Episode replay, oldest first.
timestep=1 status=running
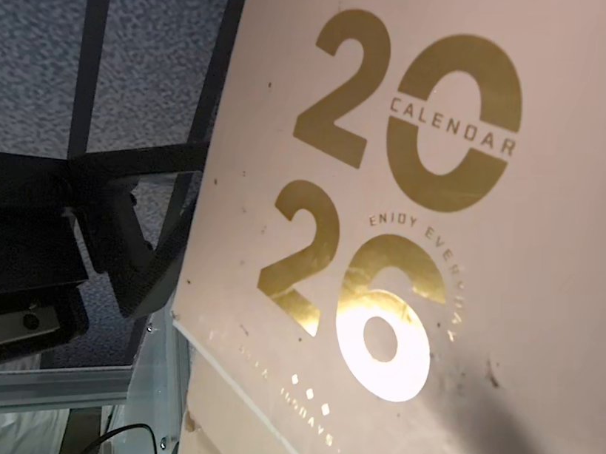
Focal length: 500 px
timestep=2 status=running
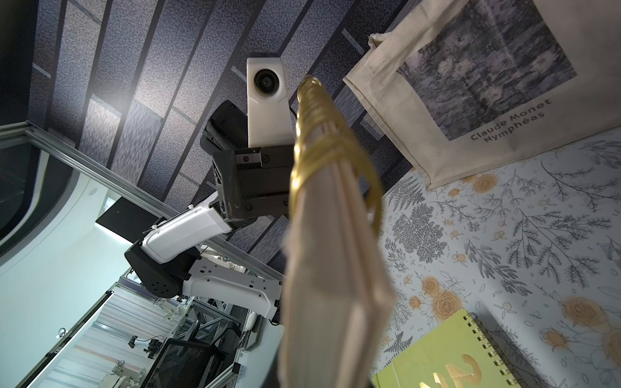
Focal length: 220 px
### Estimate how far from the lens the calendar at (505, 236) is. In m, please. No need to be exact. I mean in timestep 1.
0.10m

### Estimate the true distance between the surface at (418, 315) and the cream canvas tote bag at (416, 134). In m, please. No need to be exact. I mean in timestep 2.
0.32m

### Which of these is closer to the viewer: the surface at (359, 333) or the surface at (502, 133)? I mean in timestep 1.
The surface at (502, 133)

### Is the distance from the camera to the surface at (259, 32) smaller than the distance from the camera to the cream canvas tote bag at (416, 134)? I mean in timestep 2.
No

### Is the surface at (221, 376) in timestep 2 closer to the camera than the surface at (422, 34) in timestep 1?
No

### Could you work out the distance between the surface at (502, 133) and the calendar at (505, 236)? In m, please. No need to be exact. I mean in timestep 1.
0.02m

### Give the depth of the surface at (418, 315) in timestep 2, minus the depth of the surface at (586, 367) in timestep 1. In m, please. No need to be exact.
0.28m

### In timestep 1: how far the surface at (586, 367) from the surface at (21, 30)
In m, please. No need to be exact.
0.41m

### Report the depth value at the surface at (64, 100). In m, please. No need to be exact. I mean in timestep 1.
0.43m

